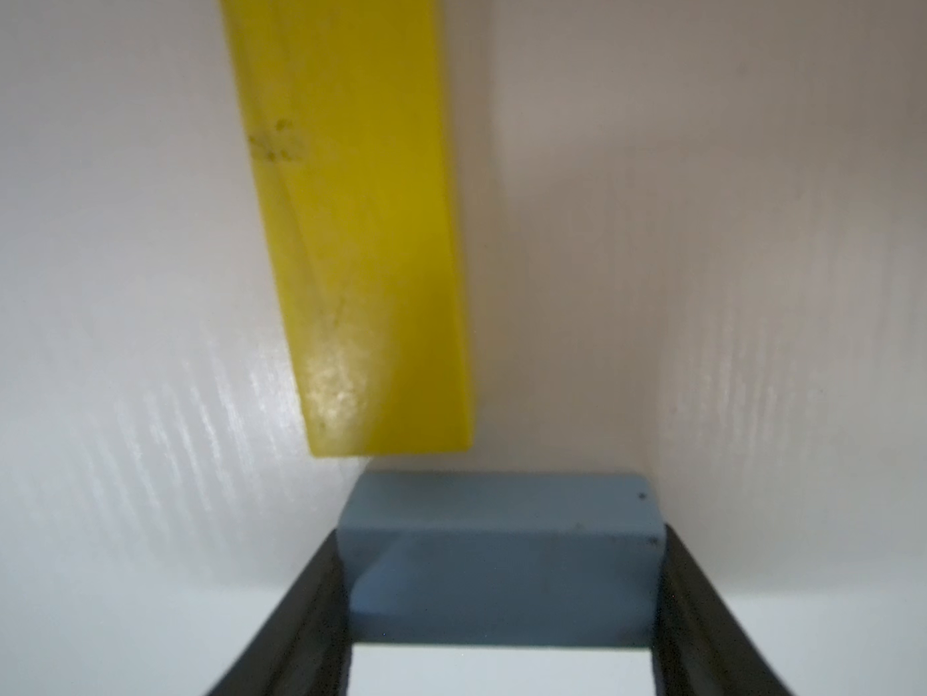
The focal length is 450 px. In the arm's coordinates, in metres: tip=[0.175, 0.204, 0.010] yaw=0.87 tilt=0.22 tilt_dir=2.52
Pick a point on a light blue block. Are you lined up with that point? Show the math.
Light blue block: pixel (497, 555)
Spot straight below the gripper: (492, 563)
Error right in the picture ≈ 0.001 m
Error up in the picture ≈ 0.013 m
Picture right, in the arm's axes = (cos(yaw), sin(yaw)) = (cos(0.87), sin(0.87)) = (0.645, 0.764)
Picture up, in the arm's axes = (-sin(yaw), cos(yaw)) = (-0.764, 0.645)
Move = error right × picture right + error up × picture up = 0.001 × (0.645, 0.764) + 0.013 × (-0.764, 0.645) = (-0.009, 0.009) m
Goal = tip + move = (0.175, 0.204) + (-0.009, 0.009) = (0.166, 0.213) m
Length of the move = √((-0.009)² + 0.009²) = 0.013 m
Lined up (within 0.02 m)? 0.013 < 0.02, so yes
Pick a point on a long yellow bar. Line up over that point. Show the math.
Long yellow bar: pixel (352, 189)
Spot straight below the gripper: (492, 563)
Error right in the picture ≈ -0.022 m
Error up in the picture ≈ 0.071 m
Picture right, in the arm's axes = (cos(yaw), sin(yaw)) = (cos(0.87), sin(0.87)) = (0.645, 0.764)
Picture up, in the arm's axes = (-sin(yaw), cos(yaw)) = (-0.764, 0.645)
Move = error right × picture right + error up × picture up = -0.022 × (0.645, 0.764) + 0.071 × (-0.764, 0.645) = (-0.068, 0.029) m
Goal = tip + move = (0.175, 0.204) + (-0.068, 0.029) = (0.107, 0.233) m
Length of the move = √((-0.068)² + 0.029²) = 0.074 m
Lined up to begin with (within 0.02 m)? 0.074 ≥ 0.02, so no
